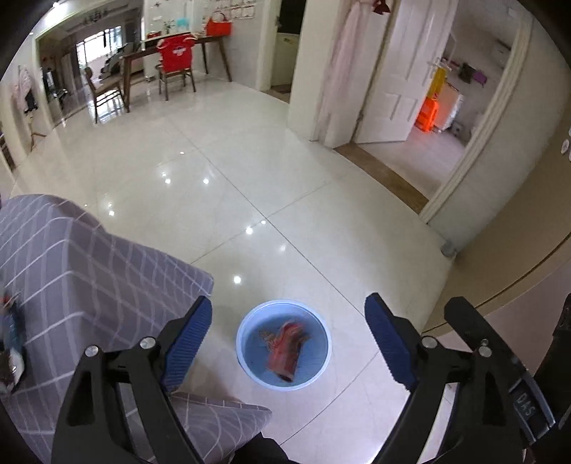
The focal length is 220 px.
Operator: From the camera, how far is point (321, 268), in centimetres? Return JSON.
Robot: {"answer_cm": 95.4}
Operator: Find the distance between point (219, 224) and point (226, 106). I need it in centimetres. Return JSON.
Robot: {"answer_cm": 151.2}
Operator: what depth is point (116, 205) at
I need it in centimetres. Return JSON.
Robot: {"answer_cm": 98.9}
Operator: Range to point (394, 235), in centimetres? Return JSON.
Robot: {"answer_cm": 112.9}
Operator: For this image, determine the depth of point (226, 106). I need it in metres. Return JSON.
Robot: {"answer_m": 1.821}
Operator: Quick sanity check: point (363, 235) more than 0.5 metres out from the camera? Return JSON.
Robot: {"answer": true}
